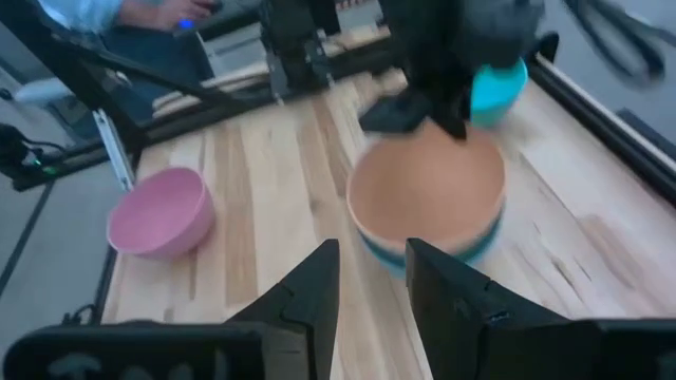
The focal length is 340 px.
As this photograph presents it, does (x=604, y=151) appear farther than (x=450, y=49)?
Yes

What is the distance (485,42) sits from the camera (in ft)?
0.828

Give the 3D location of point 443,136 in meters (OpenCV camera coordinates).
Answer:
(0.111, -0.059, 0.363)

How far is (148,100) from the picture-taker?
2.499 feet

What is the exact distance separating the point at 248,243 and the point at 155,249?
4.69 inches

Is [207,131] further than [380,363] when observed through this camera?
Yes

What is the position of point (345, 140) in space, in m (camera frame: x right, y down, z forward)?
(0.012, -0.085, 0.575)

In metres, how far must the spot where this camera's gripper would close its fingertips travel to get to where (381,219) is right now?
0.253

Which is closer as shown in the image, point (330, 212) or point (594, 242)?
point (594, 242)

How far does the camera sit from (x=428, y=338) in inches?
3.41

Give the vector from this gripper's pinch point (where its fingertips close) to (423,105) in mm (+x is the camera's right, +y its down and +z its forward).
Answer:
(56, -87, 160)

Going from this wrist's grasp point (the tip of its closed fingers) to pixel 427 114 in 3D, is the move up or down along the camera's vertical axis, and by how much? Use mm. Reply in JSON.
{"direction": "up", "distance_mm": 80}

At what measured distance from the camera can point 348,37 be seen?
773mm

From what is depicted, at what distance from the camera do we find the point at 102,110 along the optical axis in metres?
0.630

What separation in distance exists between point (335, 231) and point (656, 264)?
354 mm

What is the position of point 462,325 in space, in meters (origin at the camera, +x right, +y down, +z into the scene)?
(0.025, 0.027, 0.068)

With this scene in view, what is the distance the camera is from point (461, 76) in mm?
291

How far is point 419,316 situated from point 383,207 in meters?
0.277

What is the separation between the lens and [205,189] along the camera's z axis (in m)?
0.478

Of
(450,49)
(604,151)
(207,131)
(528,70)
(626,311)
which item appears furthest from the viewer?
(207,131)

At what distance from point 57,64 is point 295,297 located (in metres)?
0.703

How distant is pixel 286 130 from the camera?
0.631 m

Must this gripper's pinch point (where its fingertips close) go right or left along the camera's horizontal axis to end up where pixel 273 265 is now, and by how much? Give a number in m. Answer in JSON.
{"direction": "left", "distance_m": 0.099}

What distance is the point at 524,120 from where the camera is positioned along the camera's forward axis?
0.508m

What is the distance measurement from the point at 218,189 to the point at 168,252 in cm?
15.0

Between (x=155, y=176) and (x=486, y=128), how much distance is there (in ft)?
1.679

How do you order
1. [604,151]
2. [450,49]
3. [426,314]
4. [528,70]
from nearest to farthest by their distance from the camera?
[426,314] → [450,49] → [604,151] → [528,70]
